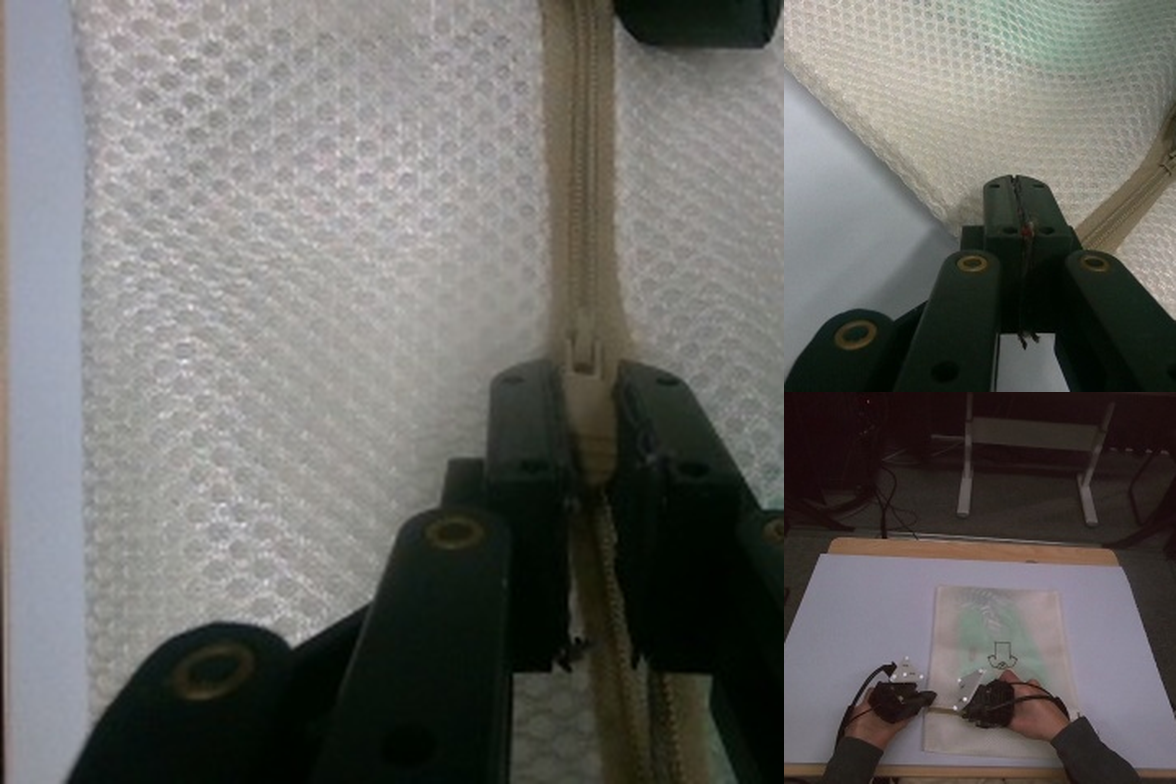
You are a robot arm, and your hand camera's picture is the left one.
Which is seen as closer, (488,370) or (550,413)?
(550,413)

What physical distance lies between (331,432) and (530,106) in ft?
0.200

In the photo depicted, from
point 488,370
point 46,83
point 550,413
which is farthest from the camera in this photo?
point 46,83

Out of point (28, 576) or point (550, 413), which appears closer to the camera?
point (550, 413)

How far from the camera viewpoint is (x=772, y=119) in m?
0.120

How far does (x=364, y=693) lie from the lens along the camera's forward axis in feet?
0.171

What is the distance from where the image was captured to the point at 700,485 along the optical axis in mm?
66

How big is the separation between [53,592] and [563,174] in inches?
4.08

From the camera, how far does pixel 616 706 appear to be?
0.086m

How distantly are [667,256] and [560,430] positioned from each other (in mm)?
50

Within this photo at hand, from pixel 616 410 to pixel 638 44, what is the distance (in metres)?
0.067

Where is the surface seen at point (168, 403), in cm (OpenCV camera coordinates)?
(-3.5, 0.2, 12.1)

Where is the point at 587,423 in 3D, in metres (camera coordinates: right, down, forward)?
(0.026, 0.004, 0.093)

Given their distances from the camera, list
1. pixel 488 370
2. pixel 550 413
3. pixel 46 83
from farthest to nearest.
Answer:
pixel 46 83 → pixel 488 370 → pixel 550 413

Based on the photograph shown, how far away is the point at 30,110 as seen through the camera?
13.3cm

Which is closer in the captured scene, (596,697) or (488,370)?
(596,697)

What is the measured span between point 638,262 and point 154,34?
0.087m

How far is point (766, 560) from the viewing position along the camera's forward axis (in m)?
0.060

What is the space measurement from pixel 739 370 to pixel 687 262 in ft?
0.069

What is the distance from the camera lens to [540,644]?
0.074m

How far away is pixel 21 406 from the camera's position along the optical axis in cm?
12.6

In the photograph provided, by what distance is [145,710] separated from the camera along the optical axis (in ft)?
0.184

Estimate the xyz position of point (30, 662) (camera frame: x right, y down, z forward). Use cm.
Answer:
(-5.5, 4.2, 12.1)
